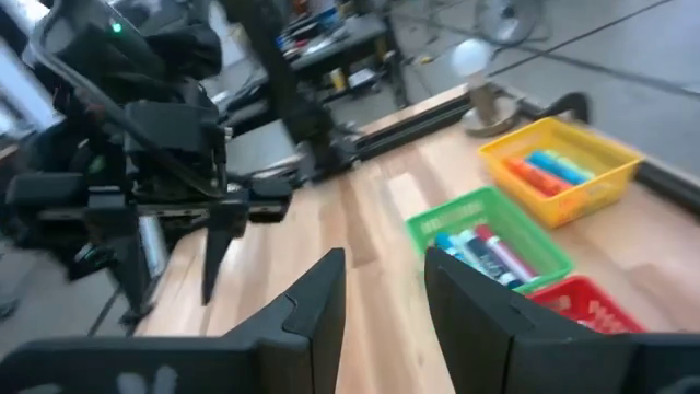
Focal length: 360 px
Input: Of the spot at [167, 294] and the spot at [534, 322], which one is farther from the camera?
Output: the spot at [167, 294]
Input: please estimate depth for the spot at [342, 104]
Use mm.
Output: 3554 millimeters
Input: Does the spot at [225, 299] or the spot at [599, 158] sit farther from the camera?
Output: the spot at [225, 299]
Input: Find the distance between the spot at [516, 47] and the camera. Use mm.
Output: 3167 millimeters
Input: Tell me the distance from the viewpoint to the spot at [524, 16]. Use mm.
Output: 3034 millimeters
